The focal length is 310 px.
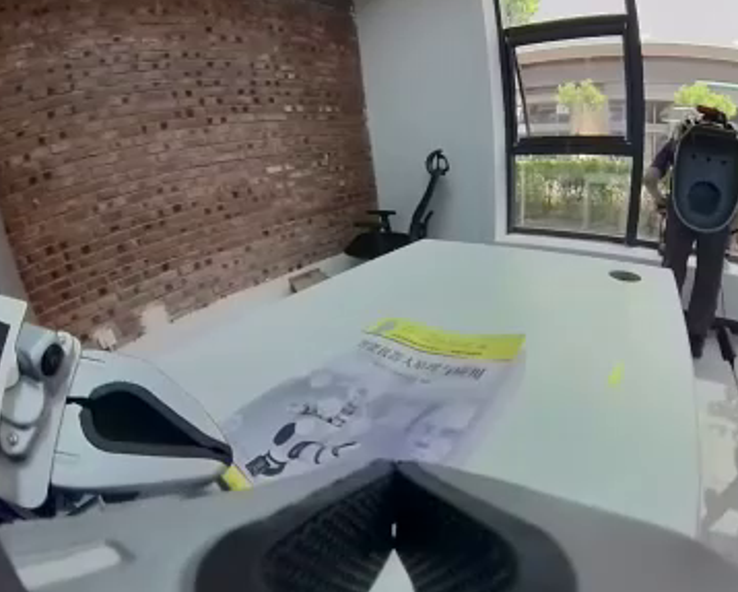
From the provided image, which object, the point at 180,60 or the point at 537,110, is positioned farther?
the point at 537,110

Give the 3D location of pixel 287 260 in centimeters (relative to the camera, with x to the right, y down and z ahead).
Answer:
(-60.1, -25.9, 226.4)

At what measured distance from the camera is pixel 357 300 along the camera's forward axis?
50.6 cm

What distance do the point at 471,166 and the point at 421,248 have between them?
5.715 ft

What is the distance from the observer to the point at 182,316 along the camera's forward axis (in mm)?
1769

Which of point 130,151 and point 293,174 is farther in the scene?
point 293,174

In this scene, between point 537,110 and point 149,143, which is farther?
point 537,110

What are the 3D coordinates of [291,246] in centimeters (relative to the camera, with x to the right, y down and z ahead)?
(-57.4, -36.7, 227.3)

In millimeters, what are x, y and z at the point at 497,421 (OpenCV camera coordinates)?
(104, 102, 227)

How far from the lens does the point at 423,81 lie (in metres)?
2.11

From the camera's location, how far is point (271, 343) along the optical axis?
0.41 metres

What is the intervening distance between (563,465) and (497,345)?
141 mm

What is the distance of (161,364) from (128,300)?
1.54 m

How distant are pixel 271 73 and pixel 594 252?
2494mm

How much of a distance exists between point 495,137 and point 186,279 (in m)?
2.24

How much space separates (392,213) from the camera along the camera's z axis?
8.324 feet

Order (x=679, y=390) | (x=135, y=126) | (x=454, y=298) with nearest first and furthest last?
(x=679, y=390), (x=454, y=298), (x=135, y=126)

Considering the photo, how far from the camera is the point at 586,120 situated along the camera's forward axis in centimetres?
167.5

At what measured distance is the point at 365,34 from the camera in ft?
7.31

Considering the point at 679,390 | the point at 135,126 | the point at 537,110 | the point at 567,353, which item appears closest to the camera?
the point at 679,390

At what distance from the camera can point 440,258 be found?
66.2cm

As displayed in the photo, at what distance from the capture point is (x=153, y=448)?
149 mm

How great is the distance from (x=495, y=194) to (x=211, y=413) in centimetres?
229.5
